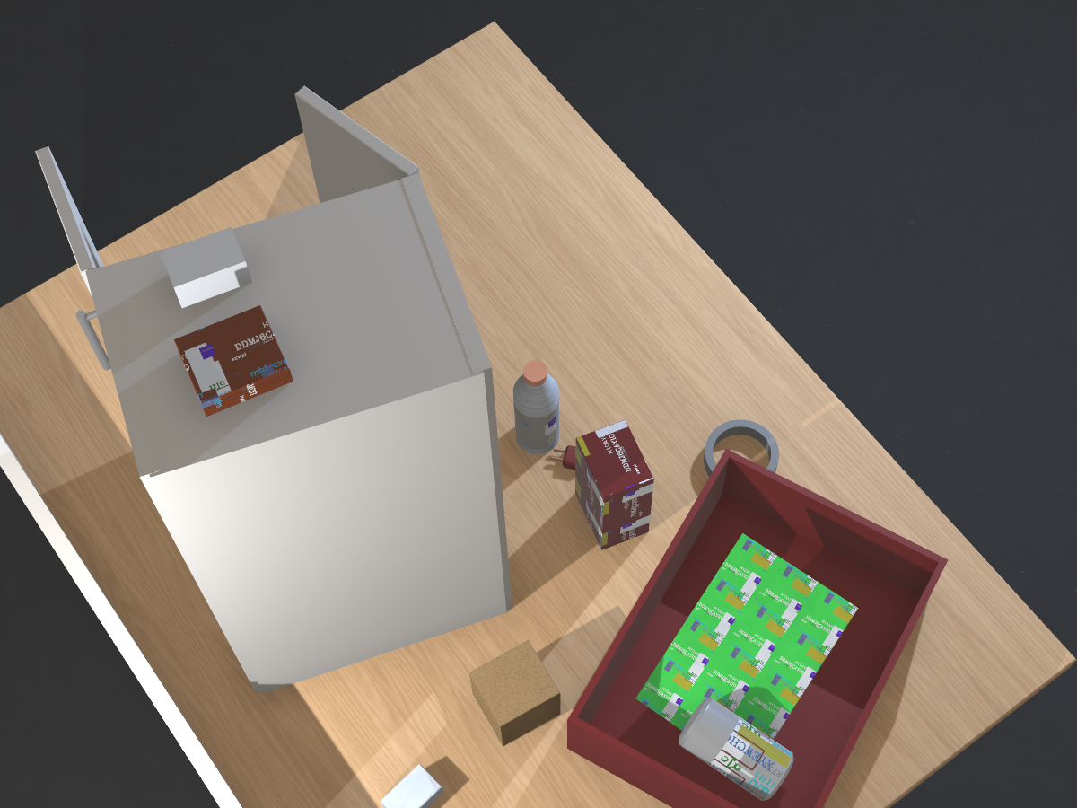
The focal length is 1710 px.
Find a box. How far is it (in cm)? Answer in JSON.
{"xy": [515, 692], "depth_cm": 203.0}
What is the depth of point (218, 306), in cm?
162.8
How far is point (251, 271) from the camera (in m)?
1.645
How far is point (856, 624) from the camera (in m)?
2.149
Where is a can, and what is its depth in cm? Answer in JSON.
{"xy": [736, 749], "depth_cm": 196.3}
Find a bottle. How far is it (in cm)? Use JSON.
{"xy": [536, 409], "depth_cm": 215.2}
